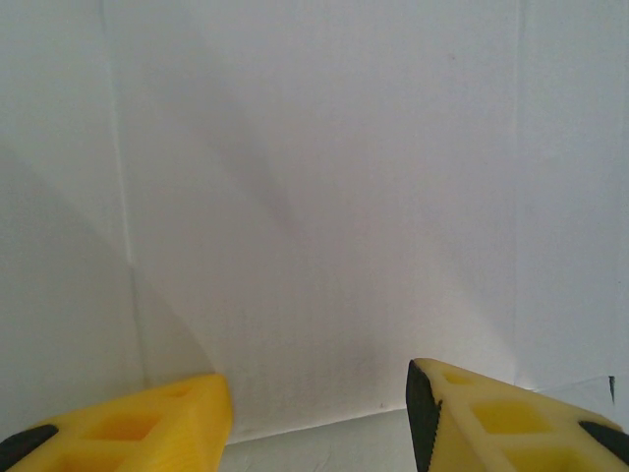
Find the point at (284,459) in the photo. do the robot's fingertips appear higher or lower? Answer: Higher
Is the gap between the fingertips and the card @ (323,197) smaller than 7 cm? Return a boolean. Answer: True
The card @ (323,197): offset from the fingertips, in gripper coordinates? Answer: Right by 0.2 cm, up by 3.9 cm and forward by 2.2 cm
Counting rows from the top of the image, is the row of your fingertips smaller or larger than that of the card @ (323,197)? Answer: Larger
